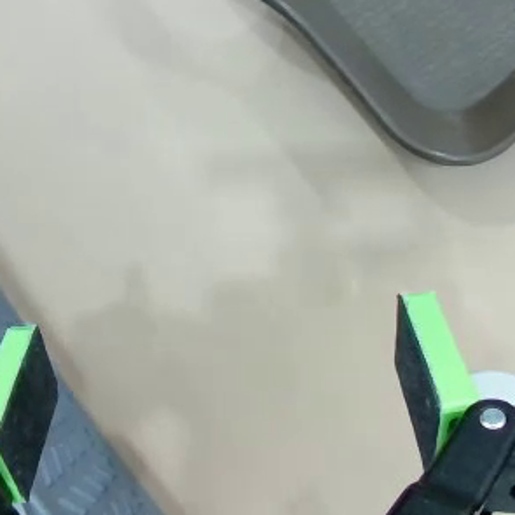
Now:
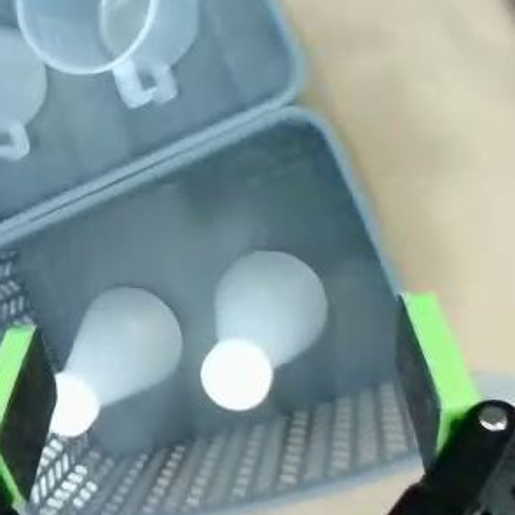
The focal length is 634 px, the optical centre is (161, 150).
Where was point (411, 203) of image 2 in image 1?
[124, 334]
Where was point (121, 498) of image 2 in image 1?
out of view
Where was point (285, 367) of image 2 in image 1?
out of view
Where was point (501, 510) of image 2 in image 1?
on the gripper
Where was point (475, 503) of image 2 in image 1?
on the gripper
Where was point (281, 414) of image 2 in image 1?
out of view
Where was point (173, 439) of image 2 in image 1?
out of view
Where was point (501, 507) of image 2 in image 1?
on the gripper
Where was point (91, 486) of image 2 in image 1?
out of view
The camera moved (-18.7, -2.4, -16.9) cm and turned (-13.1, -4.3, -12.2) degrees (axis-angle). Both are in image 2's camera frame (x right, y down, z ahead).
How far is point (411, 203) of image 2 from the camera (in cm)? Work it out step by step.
Same point in image 1: (124, 334)
Lens distortion: too large to triangulate
Depth ≈ 43.7 cm
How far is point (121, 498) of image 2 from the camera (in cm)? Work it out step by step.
Same point in image 1: out of view, so can't triangulate
Depth ≈ 42.7 cm
